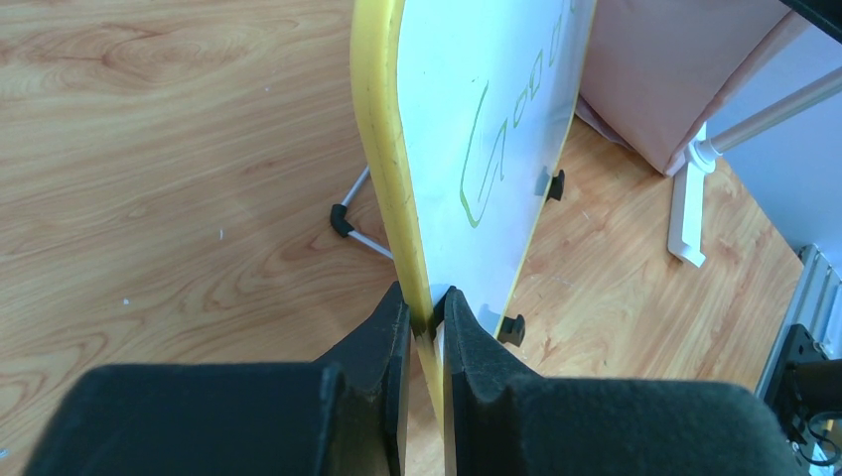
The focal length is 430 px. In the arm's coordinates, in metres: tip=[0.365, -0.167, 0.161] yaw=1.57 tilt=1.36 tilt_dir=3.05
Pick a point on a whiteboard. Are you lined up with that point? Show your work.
Whiteboard: pixel (490, 54)
Going straight down, the gripper lands at: (426, 295)
Offset right in the picture: about -0.009 m (as if seen from straight overhead; perspective puts the point's pixel right of the landing spot)
Offset up in the picture: about 0.051 m
Picture right, in the arm's axes = (cos(yaw), sin(yaw)) = (cos(1.57), sin(1.57)) = (0.001, 1.000)
Picture up, in the arm's axes = (-sin(yaw), cos(yaw)) = (-1.000, 0.001)
Move = offset right * picture right + offset up * picture up = -0.009 * (0.001, 1.000) + 0.051 * (-1.000, 0.001) = (-0.051, -0.009) m
Goal = tip + move = (0.365, -0.167) + (-0.051, -0.009) = (0.314, -0.176) m
Distance to move = sqrt((-0.051)^2 + (-0.009)^2) = 0.052 m
Lined up (within 0.02 m)? 0.052 >= 0.02, so no
